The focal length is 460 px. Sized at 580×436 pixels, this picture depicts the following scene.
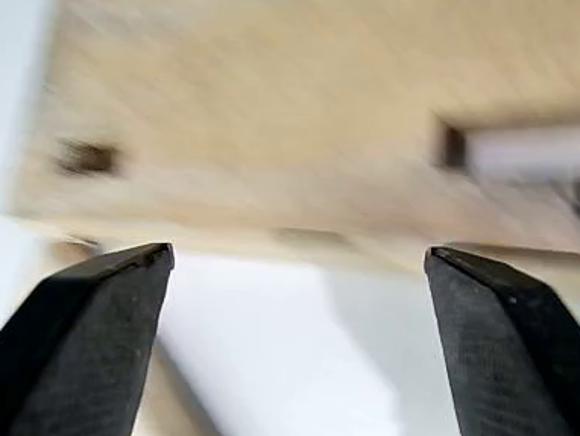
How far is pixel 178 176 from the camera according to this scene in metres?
0.145

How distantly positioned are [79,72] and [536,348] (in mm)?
181

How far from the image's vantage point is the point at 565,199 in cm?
9.7

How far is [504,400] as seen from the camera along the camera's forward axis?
63mm

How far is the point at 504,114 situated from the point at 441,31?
27 millimetres

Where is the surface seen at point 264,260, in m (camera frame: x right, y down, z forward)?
(-0.008, 0.014, 0.153)

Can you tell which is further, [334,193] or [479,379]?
[334,193]

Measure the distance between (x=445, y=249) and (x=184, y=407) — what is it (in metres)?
0.108

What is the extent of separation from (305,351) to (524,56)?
0.097 m

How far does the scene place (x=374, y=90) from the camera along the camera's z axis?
0.391 ft

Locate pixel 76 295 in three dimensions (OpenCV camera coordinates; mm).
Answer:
(-31, 11, 69)

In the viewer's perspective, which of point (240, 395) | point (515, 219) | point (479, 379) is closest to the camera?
point (479, 379)

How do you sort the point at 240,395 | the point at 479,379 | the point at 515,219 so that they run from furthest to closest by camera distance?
1. the point at 240,395
2. the point at 515,219
3. the point at 479,379

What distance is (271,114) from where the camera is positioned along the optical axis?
133mm

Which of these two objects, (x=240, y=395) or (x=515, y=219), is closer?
(x=515, y=219)

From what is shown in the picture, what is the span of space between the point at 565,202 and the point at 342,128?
0.056 m

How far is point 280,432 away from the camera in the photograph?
0.135 meters

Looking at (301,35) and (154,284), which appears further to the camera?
(301,35)

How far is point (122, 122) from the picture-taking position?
163 millimetres

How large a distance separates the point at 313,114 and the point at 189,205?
0.152ft

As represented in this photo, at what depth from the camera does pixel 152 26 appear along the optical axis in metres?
0.166

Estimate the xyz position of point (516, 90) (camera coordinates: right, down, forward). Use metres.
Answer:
(0.052, -0.029, 0.104)

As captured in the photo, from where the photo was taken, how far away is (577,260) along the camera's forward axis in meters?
0.096
